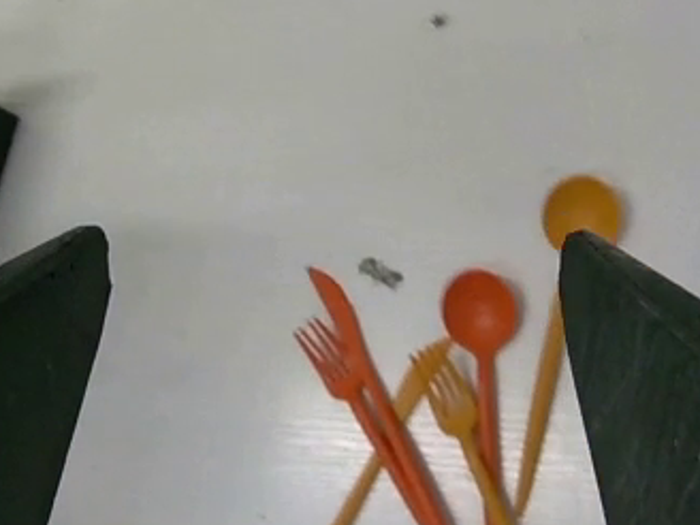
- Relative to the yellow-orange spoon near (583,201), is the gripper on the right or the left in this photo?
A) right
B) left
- B
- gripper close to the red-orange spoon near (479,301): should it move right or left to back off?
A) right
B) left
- B
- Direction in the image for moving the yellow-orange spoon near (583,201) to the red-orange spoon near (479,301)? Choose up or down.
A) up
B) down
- B
